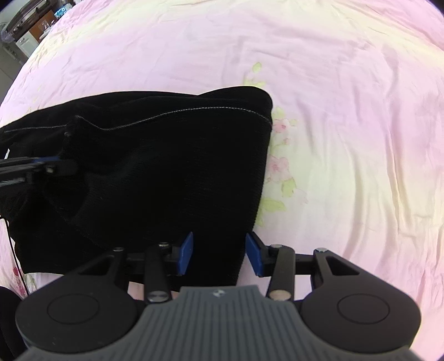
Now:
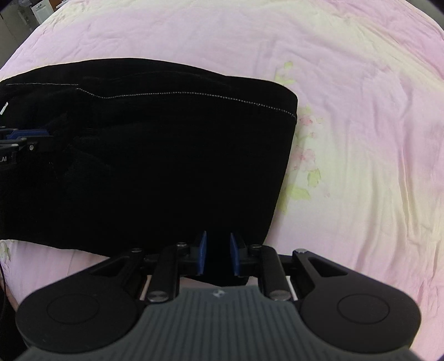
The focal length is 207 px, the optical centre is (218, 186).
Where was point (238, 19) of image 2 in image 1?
[205, 27]
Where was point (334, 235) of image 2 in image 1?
[313, 241]
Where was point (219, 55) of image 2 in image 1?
[187, 72]
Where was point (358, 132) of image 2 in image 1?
[337, 126]
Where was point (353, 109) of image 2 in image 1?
[331, 101]
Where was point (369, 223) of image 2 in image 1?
[353, 223]
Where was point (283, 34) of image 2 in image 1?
[251, 33]
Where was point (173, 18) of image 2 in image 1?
[143, 38]
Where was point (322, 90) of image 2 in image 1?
[295, 88]
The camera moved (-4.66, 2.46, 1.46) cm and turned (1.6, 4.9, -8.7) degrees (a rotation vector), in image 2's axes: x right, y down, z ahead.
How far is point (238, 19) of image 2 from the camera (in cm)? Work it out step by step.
Same point in image 1: (205, 27)
Lens distortion: too large to triangulate
Depth: about 31.1 cm
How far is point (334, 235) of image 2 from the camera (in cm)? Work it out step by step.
Same point in image 1: (313, 241)
Lens distortion: too large to triangulate
Depth: about 18.3 cm
